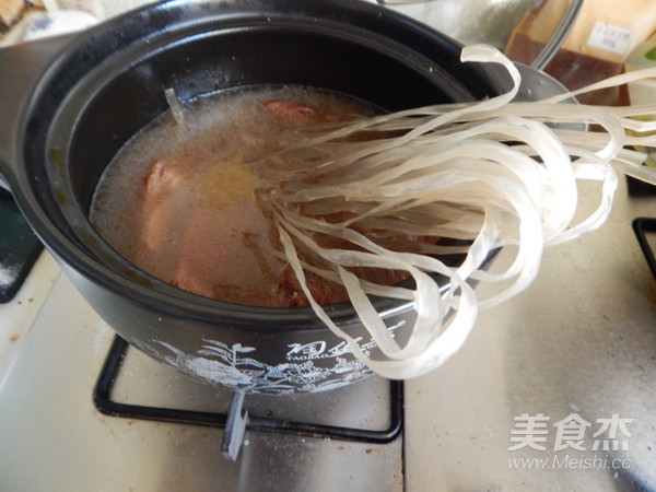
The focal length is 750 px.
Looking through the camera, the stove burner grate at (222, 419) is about 50.6 cm away.
